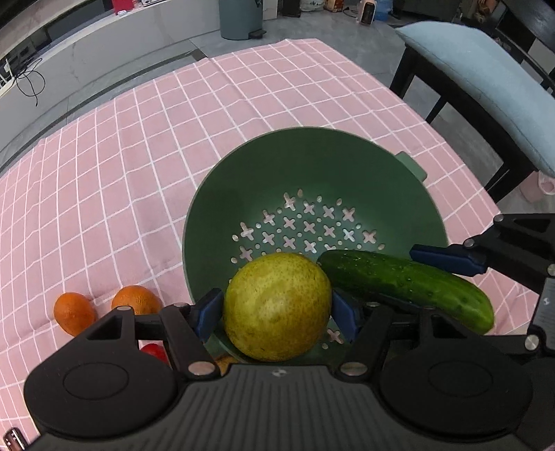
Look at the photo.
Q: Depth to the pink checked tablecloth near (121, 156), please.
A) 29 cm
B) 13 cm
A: A
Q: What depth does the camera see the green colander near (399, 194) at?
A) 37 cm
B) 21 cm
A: B
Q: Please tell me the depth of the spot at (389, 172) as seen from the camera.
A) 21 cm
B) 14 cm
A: A
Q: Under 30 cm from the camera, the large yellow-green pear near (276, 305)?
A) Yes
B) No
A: A
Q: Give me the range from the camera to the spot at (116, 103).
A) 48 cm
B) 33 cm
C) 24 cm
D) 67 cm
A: B
